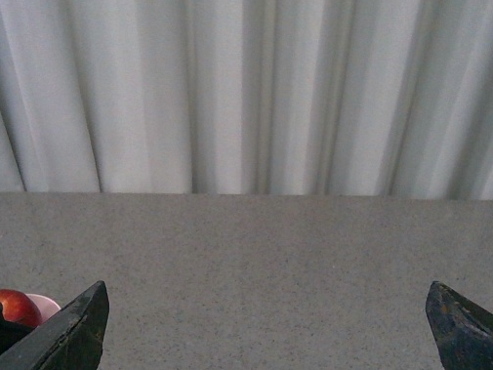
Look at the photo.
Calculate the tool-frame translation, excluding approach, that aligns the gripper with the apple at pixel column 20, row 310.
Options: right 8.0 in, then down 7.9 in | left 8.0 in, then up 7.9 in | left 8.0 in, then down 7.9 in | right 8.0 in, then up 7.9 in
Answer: left 8.0 in, then down 7.9 in
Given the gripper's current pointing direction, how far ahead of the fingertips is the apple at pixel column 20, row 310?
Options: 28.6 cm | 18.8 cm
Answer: 18.8 cm
